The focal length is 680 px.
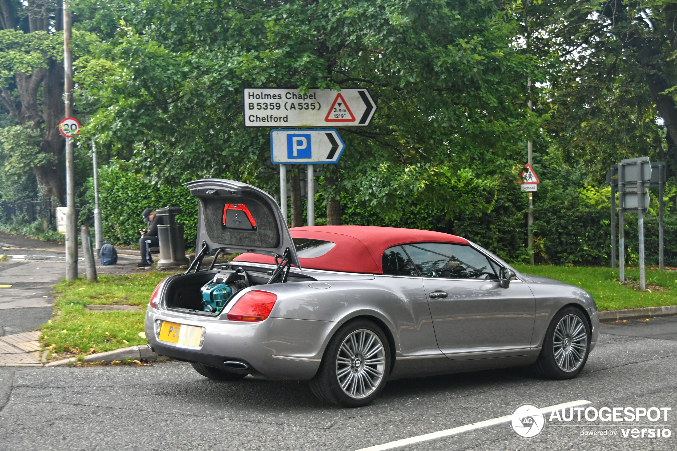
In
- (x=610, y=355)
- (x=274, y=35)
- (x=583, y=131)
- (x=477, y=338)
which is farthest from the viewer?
(x=583, y=131)

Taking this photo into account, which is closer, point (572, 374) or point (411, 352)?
point (411, 352)

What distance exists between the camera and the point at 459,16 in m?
10.9

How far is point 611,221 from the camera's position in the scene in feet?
58.7

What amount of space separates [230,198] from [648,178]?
1113 cm

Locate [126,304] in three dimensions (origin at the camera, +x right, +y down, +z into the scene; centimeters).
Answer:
(-321, 119, 1023)

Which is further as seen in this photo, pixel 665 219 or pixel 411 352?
pixel 665 219

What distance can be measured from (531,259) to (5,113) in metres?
29.0

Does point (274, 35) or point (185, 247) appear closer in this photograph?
point (274, 35)

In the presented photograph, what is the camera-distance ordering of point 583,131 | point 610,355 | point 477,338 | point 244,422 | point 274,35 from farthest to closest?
point 583,131
point 274,35
point 610,355
point 477,338
point 244,422

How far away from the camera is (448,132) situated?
12.5m

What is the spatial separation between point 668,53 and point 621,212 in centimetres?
532

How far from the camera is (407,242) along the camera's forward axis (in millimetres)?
5820

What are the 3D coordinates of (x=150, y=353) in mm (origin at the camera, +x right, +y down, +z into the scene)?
(-1958, 1340, 7059)

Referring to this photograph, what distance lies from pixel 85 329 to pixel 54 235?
2302cm

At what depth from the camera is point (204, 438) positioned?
14.5 ft

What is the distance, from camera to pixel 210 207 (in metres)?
5.99

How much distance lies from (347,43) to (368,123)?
7.79 ft

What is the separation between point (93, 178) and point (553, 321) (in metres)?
23.6

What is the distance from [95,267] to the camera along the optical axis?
13.4 meters

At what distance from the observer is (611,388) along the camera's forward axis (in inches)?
240

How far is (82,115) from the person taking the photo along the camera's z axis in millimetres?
31719

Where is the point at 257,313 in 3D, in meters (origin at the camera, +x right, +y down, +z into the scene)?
(-0.58, 0.63, 4.87)
